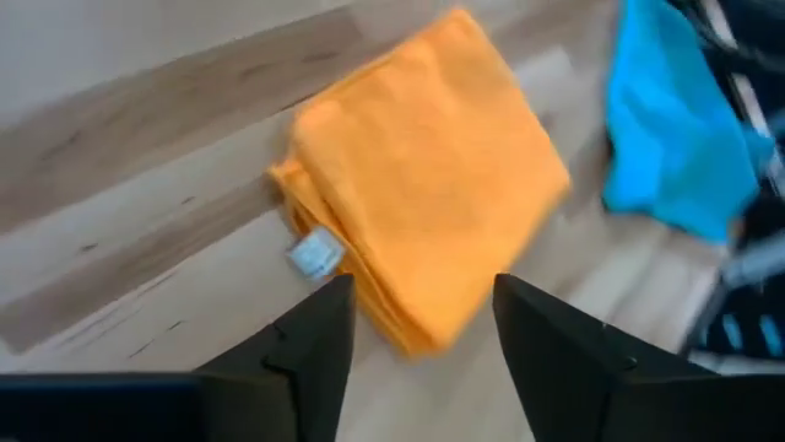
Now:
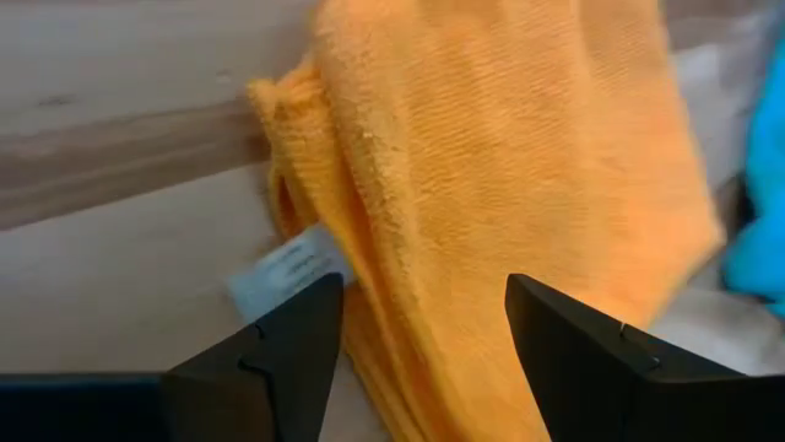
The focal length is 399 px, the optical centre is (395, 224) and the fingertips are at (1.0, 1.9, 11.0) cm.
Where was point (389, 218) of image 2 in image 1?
[351, 217]
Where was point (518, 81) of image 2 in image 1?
[409, 124]
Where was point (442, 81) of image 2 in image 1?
[364, 139]
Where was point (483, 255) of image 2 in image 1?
[408, 227]
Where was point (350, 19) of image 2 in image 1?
[308, 128]
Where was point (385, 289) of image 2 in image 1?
[361, 254]
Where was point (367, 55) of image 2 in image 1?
[320, 142]
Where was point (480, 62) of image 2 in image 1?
[383, 121]
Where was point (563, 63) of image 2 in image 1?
[433, 108]
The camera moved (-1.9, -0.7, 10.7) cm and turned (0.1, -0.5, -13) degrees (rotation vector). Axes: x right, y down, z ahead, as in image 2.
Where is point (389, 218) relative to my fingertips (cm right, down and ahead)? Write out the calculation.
In image 1: (351, 217)
Lens distortion: small, but there's too little parallax to triangulate reliably
Depth ≈ 10.7 cm
Right of the camera = (x − centre x) × depth ÷ focal length = (389 − 395) × 10.7 ÷ 399 = -0.2 cm
Down from the camera = (y − centre y) × depth ÷ focal length = (218 − 224) × 10.7 ÷ 399 = -0.2 cm
From the fingertips = (right, down, depth) − fingertips = (-0.2, -0.2, 10.7) − (1.0, 1.9, 11.0) = (-1.2, -2.1, -0.3) cm
Between the fingers? no
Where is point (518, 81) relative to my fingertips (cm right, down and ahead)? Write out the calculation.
In image 1: (409, 124)
Lens distortion: small
Without the rotation = (409, 124) rotated by (-0.1, 0.5, 13) degrees = (435, 131)
Disparity in x = 435 − 518 = -83 px
Pixels from centre = 435 − 395 = 40 px
Depth = (focal length × move right − pixels from centre × move ahead) ÷ disparity = (399 × (-1.9) − 40 × 10.7) ÷ (-83) = (-758.1 − 428) ÷ (-83) = -1186.1 ÷ (-83) = 14.3 cm
Right of the camera = (x − centre x) × depth ÷ focal length = (518 − 395) × 14.3 ÷ 399 = 4.4 cm
Down from the camera = (y − centre y) × depth ÷ focal length = (81 − 224) × 14.3 ÷ 399 = -5.1 cm
From the fingertips = (right, down, depth) − fingertips = (4.4, -5.1, 14.3) − (1.0, 1.9, 11.0) = (3.4, -7.0, 3.3) cm
Between the fingers? no
